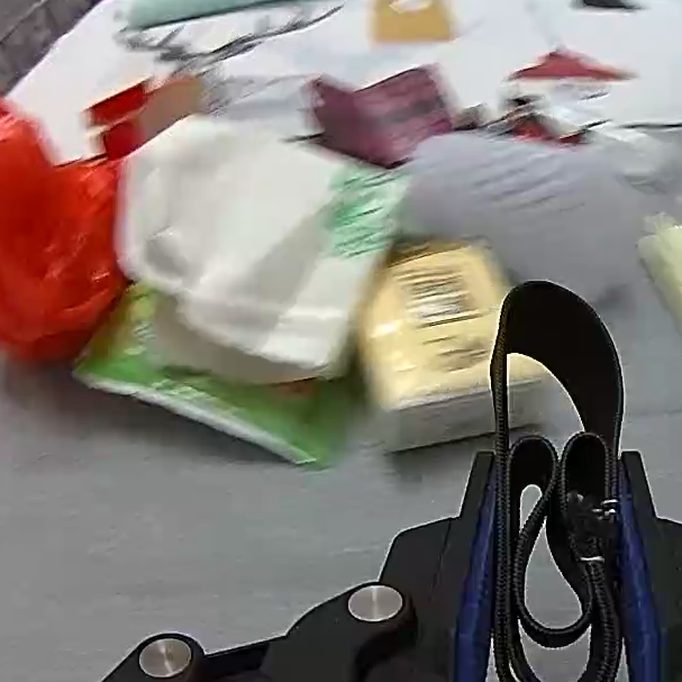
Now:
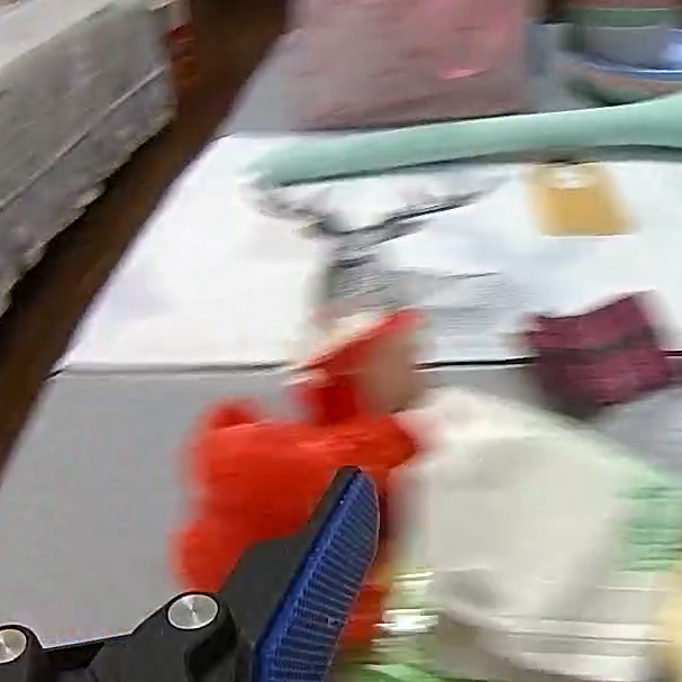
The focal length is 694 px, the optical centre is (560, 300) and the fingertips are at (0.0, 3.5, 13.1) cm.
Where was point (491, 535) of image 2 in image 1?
[189, 211]
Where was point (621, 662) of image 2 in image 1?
[311, 341]
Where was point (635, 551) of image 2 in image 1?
[336, 237]
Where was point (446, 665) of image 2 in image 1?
[158, 353]
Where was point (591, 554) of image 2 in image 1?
[290, 237]
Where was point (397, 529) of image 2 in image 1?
[118, 219]
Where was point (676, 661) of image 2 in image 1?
[375, 352]
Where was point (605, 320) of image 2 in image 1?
[393, 90]
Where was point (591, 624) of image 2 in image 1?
[283, 302]
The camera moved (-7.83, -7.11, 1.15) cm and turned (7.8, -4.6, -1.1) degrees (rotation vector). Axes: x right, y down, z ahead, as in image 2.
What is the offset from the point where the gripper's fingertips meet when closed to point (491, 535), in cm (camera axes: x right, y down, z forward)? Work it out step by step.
Match in image 1: (189, 211)
Lens distortion: too large to triangulate
Estimated depth ≈ 19.2 cm
Right of the camera ≈ -2.0 cm
Down from the camera ≈ 6.8 cm
From the fingertips = (right, down, depth) - fingertips = (-2.0, 6.8, 19.2) - (0.0, 3.5, 13.1) = (-2.0, 3.3, 6.1) cm
Between the fingers? no
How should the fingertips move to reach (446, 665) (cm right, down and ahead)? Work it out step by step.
Match in image 1: (158, 353)
Lens distortion: too large to triangulate
Estimated depth ≈ 19.0 cm
Right of the camera ≈ -3.5 cm
Down from the camera ≈ 11.2 cm
From the fingertips = (right, down, depth) - fingertips = (-3.5, 11.2, 19.0) - (0.0, 3.5, 13.1) = (-3.5, 7.7, 5.9) cm
Between the fingers? no
